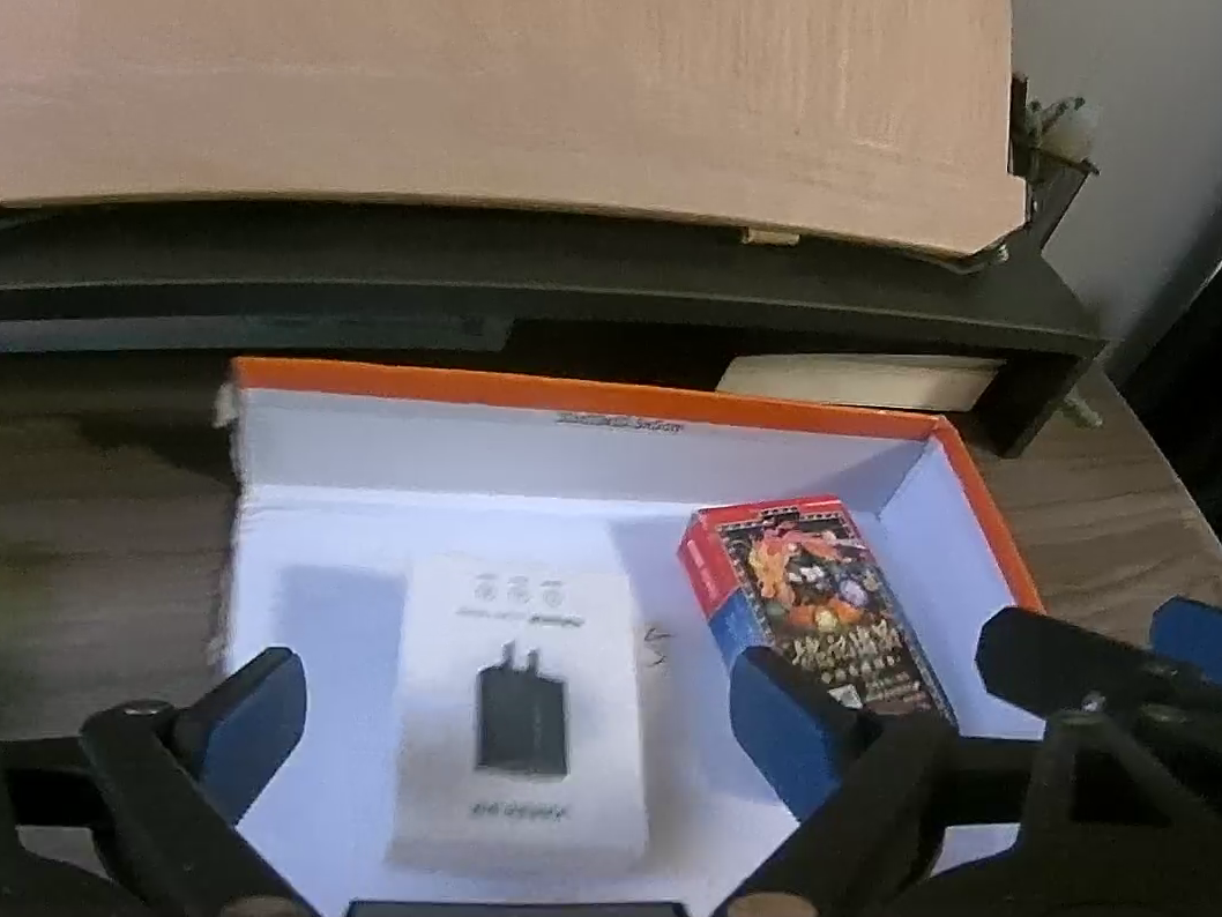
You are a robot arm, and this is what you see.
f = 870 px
Pushing the red card pack in a straight line until it touches the black desk riser: which way does the red card pack travel in the camera's view, right or left?
left
Should I tell a person facing the camera to turn to their left from the black desk riser to find the red card pack?
yes
